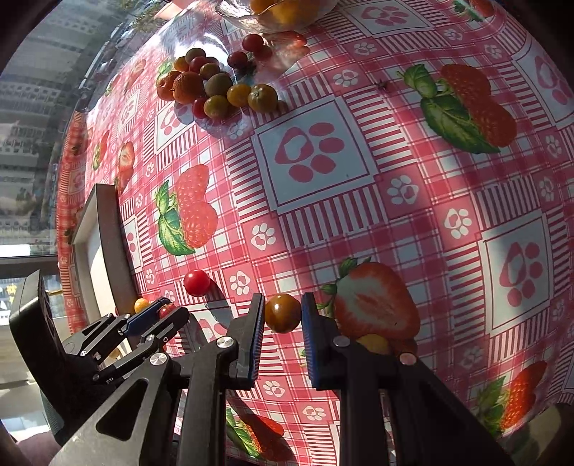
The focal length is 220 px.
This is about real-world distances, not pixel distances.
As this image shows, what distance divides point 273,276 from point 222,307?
0.055 metres

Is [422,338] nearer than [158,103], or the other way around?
[422,338]

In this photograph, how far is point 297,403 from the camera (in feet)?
0.473

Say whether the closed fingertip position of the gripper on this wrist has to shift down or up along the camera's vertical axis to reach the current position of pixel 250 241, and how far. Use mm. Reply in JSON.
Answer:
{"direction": "up", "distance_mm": 39}

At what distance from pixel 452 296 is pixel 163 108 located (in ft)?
1.108

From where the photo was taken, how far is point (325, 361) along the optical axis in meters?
0.071

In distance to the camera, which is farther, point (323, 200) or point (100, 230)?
point (100, 230)

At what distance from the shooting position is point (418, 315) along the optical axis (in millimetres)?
110

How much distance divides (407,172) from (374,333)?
101mm

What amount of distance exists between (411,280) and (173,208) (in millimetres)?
204

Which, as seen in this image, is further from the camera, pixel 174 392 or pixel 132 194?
pixel 132 194

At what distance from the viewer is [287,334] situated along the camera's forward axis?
146 millimetres

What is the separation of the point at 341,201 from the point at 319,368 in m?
0.096

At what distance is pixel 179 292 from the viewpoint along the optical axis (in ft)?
0.628

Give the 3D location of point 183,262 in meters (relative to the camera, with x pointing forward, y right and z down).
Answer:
(0.187, -0.089, 0.016)

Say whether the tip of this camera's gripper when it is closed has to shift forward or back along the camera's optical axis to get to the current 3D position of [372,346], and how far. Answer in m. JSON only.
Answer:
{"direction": "back", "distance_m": 0.019}

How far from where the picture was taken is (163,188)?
19.8 cm

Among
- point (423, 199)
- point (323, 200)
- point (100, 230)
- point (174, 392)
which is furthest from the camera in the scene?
point (100, 230)

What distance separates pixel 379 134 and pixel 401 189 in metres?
0.037

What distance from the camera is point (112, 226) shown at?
23.0cm

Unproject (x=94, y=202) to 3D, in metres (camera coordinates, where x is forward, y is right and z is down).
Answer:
(0.247, -0.291, -0.066)

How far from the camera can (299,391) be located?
0.470 ft

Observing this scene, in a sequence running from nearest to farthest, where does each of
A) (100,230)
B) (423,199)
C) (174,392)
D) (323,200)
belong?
1. (174,392)
2. (423,199)
3. (323,200)
4. (100,230)

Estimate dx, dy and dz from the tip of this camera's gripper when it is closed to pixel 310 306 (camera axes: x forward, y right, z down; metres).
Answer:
(-0.025, 0.013, -0.006)

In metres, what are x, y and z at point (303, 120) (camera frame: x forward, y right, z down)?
(0.136, 0.015, -0.087)

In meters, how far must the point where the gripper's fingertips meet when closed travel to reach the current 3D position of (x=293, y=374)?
0.063

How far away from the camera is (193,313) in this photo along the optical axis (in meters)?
0.184
